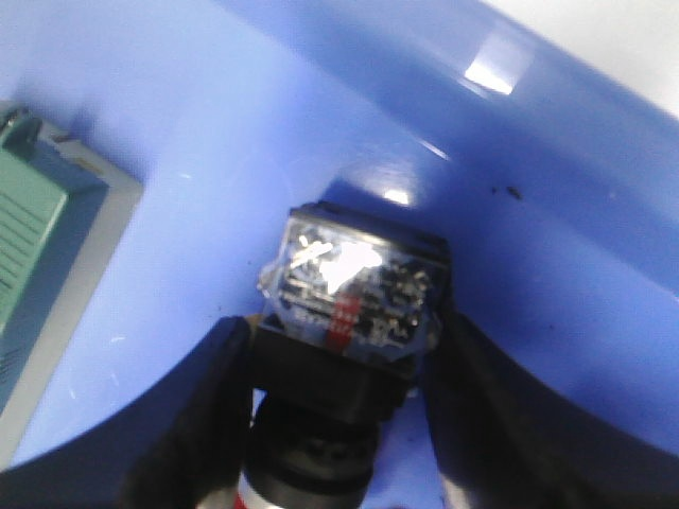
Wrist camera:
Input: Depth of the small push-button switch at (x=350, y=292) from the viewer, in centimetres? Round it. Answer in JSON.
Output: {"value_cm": 10}
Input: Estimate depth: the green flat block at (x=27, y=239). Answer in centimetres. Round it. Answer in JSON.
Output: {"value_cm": 11}
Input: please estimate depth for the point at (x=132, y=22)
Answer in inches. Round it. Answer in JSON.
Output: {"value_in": 5}
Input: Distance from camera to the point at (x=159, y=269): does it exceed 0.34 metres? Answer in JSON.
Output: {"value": false}
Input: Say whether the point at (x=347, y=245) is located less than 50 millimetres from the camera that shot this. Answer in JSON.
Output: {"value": false}
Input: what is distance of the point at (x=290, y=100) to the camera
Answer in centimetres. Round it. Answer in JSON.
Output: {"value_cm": 13}
